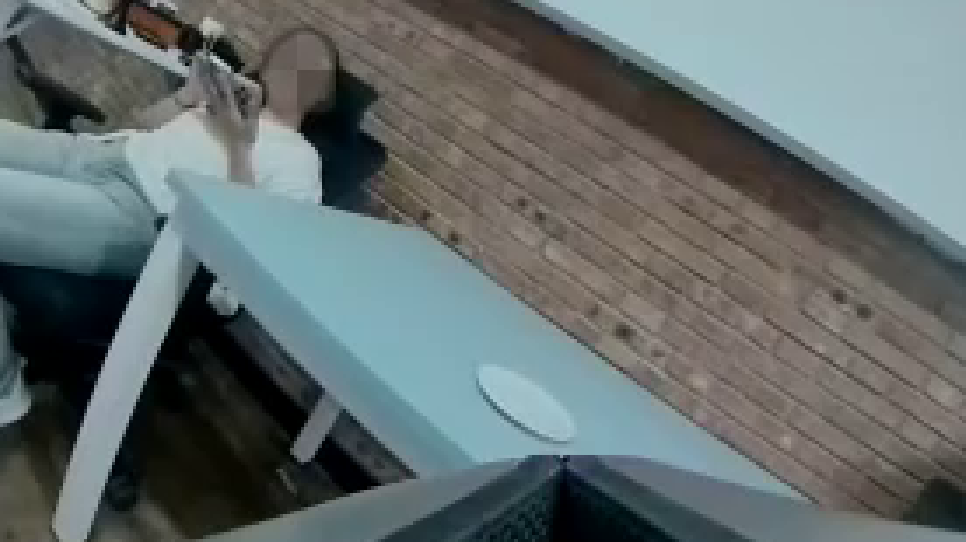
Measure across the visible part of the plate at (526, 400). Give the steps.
Real size ≈ 16.0 cm
Opposite edges: (478, 367), (573, 439)
Size in pixels = sqrt((573 - 478)^2 + (439 - 367)^2) = 119 px
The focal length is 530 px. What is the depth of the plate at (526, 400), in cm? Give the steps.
Distance = focal length * real size / size in pixels = 530 * 16.0 / 119 = 71.3 cm
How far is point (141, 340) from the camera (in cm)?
65.1
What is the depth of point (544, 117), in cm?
139.8
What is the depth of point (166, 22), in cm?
138.6
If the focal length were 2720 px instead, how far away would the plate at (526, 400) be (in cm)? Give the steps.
Distance = focal length * real size / size in pixels = 2720 * 16.0 / 119 = 365.7 cm
